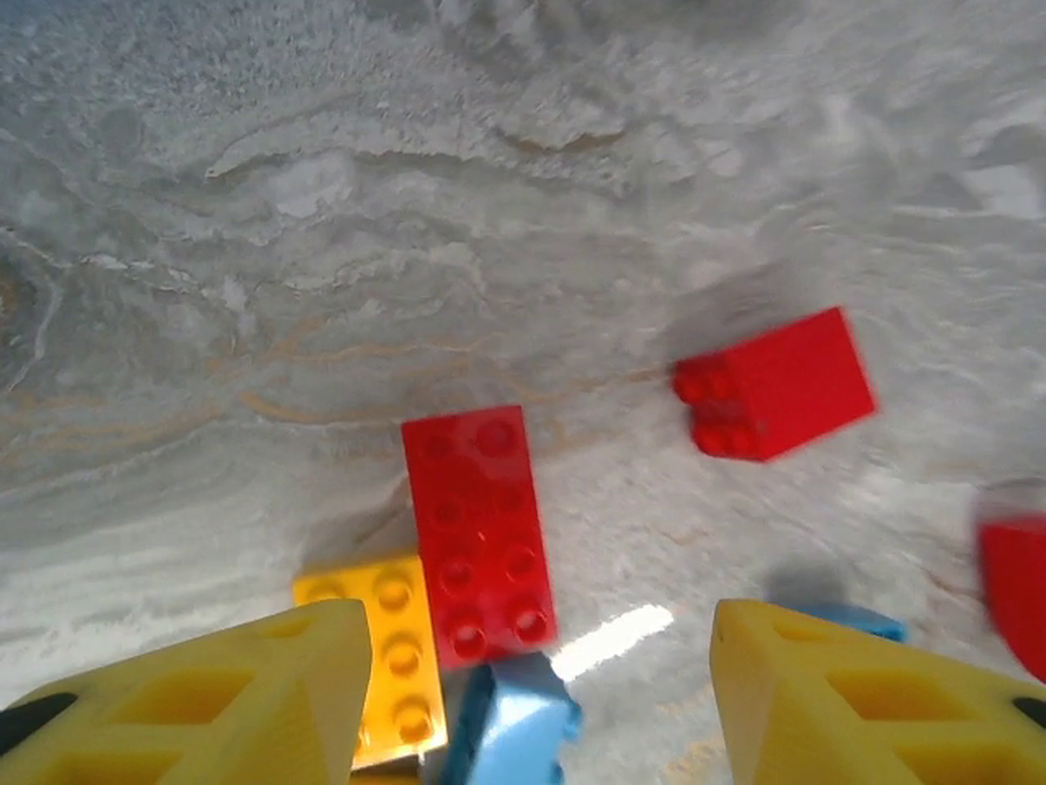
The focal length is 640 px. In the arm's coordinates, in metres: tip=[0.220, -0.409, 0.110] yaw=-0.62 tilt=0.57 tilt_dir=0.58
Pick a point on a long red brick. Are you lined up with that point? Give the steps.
Long red brick: pixel (479, 532)
Spot straight below the gripper: (475, 554)
Offset right in the picture ≈ 0.001 m
Offset up in the picture ≈ 0.006 m
Picture right, in the arm's axes = (cos(yaw), sin(yaw)) = (cos(-0.62), sin(-0.62)) = (0.814, -0.581)
Picture up, in the arm's axes = (-sin(yaw), cos(yaw)) = (0.581, 0.814)
Move = offset right × picture right + offset up × picture up = 0.001 × (0.814, -0.581) + 0.006 × (0.581, 0.814) = (0.004, 0.004) m
New position = tip + move = (0.220, -0.409) + (0.004, 0.004) = (0.224, -0.405) m
Length of the move = √(0.004² + 0.004²) = 0.006 m
Lined up (within 0.02 m)? 0.006 < 0.02, so yes
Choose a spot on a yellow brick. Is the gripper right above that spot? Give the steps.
Yellow brick: pixel (384, 654)
Spot straight below the gripper: (475, 554)
Offset right in the picture ≈ -0.023 m
Offset up in the picture ≈ -0.023 m
Picture right, in the arm's axes = (cos(yaw), sin(yaw)) = (cos(-0.62), sin(-0.62)) = (0.814, -0.581)
Picture up, in the arm's axes = (-sin(yaw), cos(yaw)) = (0.581, 0.814)
Move = offset right × picture right + offset up × picture up = -0.023 × (0.814, -0.581) + (-0.023) × (0.581, 0.814) = (-0.032, -0.005) m
New position = tip + move = (0.220, -0.409) + (-0.032, -0.005) = (0.188, -0.414) m
Length of the move = √((-0.032)² + (-0.005)²) = 0.032 m
Lined up (within 0.02 m)? 0.032 ≥ 0.02, so no
